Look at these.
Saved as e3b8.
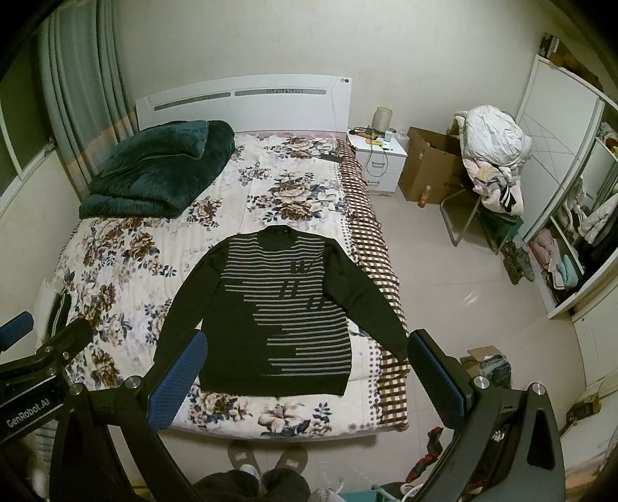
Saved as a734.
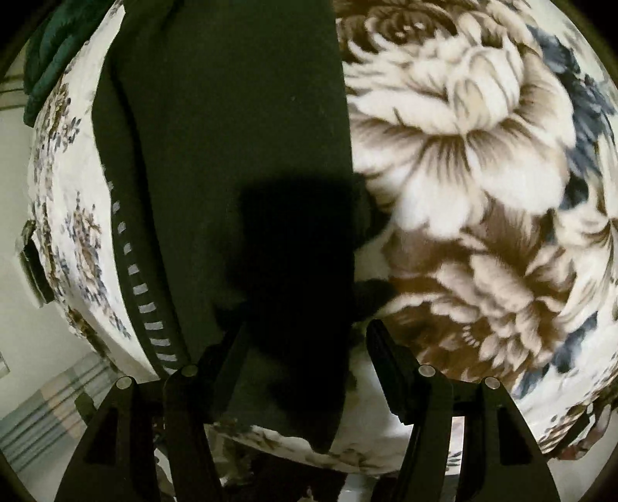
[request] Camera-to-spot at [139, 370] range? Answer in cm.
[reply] 32.3
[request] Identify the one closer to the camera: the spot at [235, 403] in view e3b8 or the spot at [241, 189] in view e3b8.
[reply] spot at [235, 403] in view e3b8
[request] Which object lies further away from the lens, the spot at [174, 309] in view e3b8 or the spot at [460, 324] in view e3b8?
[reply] spot at [460, 324] in view e3b8
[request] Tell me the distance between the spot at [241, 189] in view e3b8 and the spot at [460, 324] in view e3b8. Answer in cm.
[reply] 149.8
